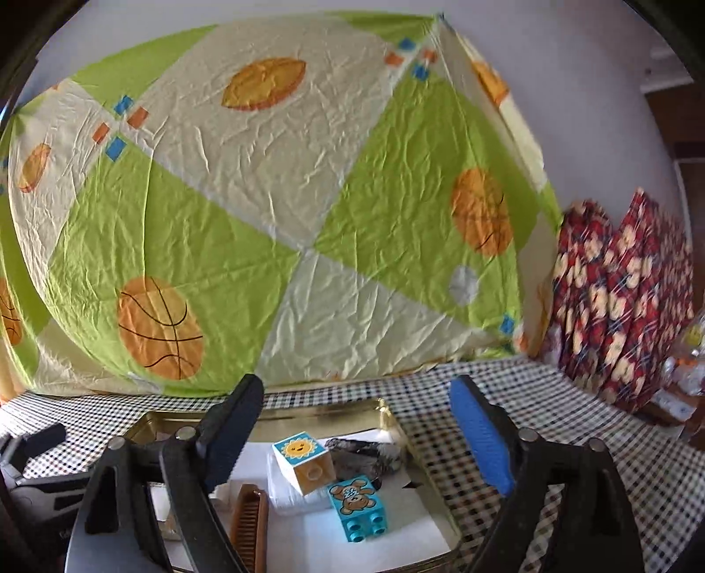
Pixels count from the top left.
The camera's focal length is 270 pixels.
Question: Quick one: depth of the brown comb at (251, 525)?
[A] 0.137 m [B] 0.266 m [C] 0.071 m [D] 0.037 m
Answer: [A] 0.137 m

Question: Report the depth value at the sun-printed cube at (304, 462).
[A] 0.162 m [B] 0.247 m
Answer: [A] 0.162 m

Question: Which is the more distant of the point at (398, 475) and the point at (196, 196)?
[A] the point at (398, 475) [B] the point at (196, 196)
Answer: [B] the point at (196, 196)

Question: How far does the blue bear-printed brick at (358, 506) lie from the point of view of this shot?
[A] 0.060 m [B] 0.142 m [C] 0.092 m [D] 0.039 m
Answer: [B] 0.142 m

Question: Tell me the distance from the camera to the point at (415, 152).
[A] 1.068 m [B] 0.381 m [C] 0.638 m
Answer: [B] 0.381 m

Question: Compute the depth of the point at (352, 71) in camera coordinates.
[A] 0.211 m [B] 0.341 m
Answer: [B] 0.341 m

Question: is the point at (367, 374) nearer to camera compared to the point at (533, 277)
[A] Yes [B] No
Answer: [A] Yes

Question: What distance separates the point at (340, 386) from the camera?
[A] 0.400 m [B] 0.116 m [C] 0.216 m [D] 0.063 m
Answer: [A] 0.400 m

